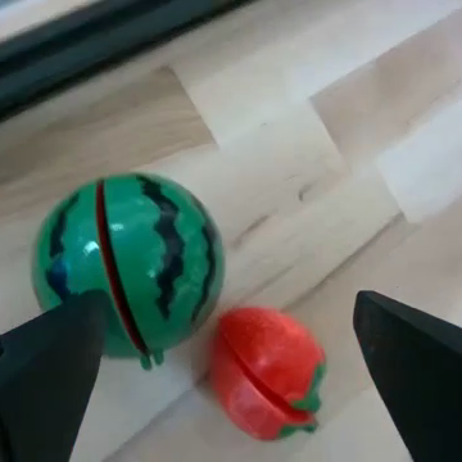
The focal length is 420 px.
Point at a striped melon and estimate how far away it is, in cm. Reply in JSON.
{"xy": [127, 262], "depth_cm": 11.4}
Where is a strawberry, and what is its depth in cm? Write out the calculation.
Position in the image: (266, 370)
Edges: (208, 366), (320, 381)
Span in pixels = sqrt((320 - 208)^2 + (381 - 366)^2) = 113 px
Actual span ≈ 4.2 cm
Distance = focal length * actual span / span in pixels = 420 * 4.2 / 113 = 15.6 cm
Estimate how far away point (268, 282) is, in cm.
18.9
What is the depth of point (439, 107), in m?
0.227
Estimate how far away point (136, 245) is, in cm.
11.5
